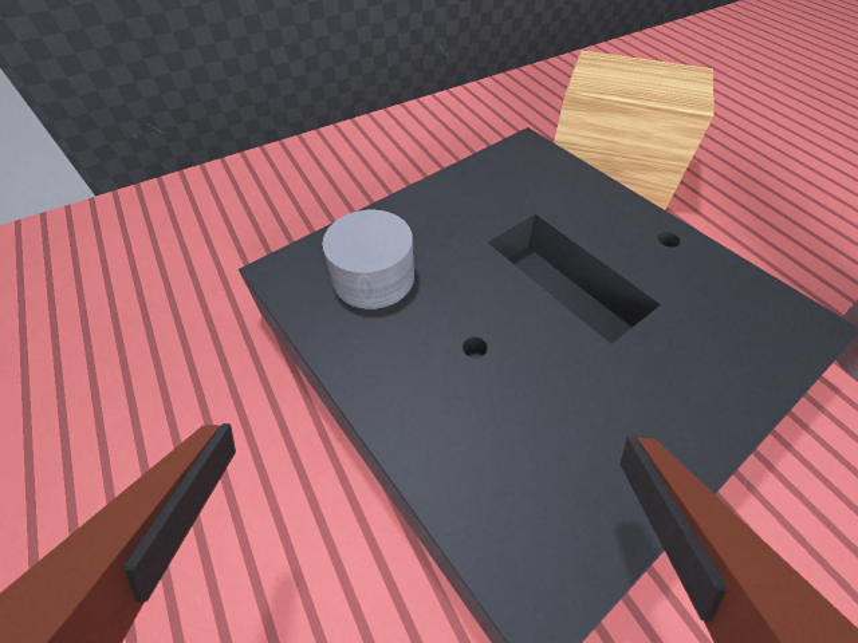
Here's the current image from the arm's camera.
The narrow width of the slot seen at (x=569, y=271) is 30 mm.
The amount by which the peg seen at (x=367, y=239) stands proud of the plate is 21 mm.
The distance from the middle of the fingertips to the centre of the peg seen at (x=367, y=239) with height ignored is 88 mm.
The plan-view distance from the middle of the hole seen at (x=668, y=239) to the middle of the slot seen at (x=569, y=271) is 50 mm.
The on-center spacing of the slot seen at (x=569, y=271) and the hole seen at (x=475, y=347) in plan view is 55 mm.
